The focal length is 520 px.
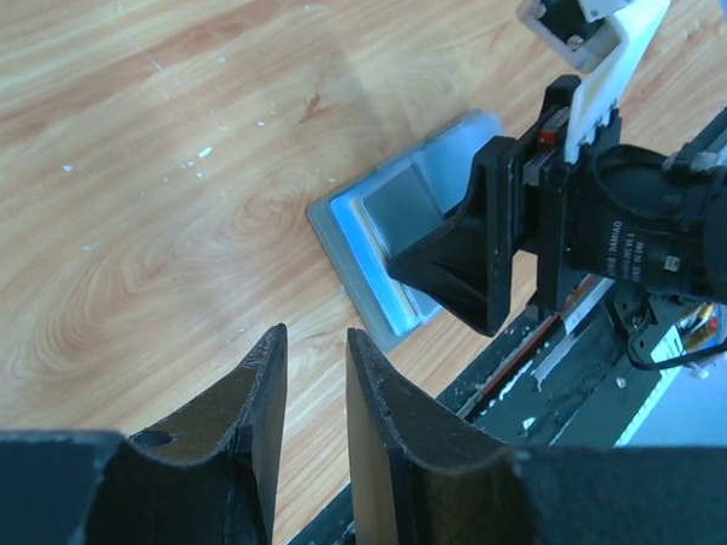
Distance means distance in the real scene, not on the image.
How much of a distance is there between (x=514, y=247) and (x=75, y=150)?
0.709ft

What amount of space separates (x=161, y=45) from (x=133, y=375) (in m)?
0.17

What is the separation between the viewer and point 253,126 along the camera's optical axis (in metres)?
0.29

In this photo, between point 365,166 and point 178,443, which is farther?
point 365,166

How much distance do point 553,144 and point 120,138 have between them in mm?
207

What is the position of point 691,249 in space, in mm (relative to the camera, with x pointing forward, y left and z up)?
(221, -132, 9)

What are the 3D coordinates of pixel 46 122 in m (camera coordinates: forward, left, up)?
(0.239, 0.153, 0.073)

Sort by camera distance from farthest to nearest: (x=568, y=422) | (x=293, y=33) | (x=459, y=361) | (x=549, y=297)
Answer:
1. (x=568, y=422)
2. (x=459, y=361)
3. (x=293, y=33)
4. (x=549, y=297)

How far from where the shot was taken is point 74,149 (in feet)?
0.80

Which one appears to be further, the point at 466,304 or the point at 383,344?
the point at 383,344

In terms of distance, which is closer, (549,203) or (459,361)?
(549,203)

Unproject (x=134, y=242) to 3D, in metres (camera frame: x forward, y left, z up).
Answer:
(0.258, 0.118, 0.015)

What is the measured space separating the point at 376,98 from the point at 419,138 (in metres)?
0.04

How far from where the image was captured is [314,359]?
30.9 cm

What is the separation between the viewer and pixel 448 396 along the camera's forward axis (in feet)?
1.20

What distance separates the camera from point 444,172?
0.35 m

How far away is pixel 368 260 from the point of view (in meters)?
0.32

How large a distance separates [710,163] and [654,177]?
2.2 centimetres

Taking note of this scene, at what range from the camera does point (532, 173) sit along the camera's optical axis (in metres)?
0.23

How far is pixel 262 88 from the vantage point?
0.30m

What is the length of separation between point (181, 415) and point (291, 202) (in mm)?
233

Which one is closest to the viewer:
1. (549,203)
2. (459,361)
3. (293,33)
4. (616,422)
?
(549,203)

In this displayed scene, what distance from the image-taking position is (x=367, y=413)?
8.7cm
